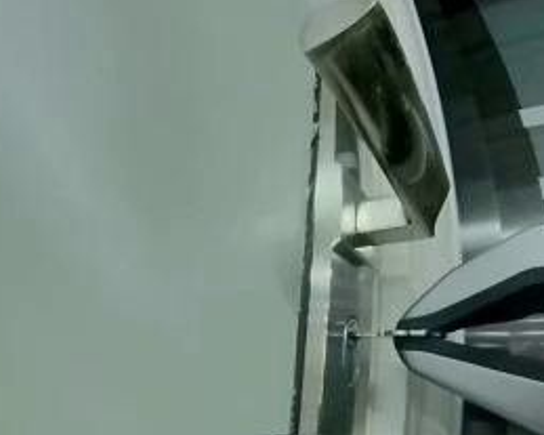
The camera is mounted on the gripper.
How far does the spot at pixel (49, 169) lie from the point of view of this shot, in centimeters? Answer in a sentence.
In this image, the depth of the spot at pixel (49, 169) is roughly 7.7 centimeters.

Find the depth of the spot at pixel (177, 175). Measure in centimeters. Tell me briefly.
The depth of the spot at pixel (177, 175) is 11.2 centimeters.

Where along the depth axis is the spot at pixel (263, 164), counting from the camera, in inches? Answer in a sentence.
Seen from the camera, the spot at pixel (263, 164) lies at a depth of 6.0 inches.

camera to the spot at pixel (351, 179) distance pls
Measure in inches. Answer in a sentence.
Along the camera's viewing axis, the spot at pixel (351, 179) is 7.4 inches out.

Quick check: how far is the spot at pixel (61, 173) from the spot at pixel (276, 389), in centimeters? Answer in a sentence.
The spot at pixel (276, 389) lies at a distance from the spot at pixel (61, 173) of about 11.9 centimeters.

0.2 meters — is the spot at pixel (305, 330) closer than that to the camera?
yes

